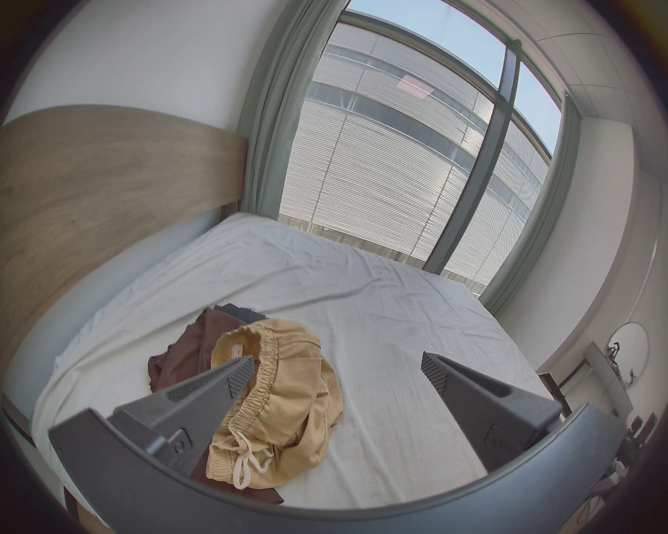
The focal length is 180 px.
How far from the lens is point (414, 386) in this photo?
1.422ft

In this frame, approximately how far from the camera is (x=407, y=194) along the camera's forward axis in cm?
122.6

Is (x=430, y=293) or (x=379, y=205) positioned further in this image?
(x=379, y=205)

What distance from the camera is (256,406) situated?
0.185m

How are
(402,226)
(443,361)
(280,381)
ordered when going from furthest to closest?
(402,226) → (280,381) → (443,361)

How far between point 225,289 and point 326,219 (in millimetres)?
921

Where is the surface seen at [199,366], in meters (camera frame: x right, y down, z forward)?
(-0.245, 0.181, 0.253)

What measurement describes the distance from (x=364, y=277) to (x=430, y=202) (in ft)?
2.929

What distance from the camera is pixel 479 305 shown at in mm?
1160

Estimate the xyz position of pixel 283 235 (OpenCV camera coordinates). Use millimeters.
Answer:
(-286, -182, 999)

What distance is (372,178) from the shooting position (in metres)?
1.164

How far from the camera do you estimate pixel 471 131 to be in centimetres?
98.7

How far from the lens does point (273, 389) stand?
0.208 metres

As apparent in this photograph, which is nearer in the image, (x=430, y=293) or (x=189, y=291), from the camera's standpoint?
(x=189, y=291)

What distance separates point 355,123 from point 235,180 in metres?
0.850

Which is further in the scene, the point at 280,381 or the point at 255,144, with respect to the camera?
the point at 255,144

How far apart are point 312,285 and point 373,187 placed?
884mm

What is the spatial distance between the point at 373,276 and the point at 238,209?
3.168 feet

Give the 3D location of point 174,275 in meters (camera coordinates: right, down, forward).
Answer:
(-0.505, 0.025, 0.455)

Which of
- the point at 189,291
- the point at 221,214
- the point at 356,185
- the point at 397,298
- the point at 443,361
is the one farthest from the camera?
the point at 356,185

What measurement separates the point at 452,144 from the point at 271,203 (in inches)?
55.20

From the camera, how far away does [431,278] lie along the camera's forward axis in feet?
4.085

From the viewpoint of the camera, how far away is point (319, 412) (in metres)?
0.247
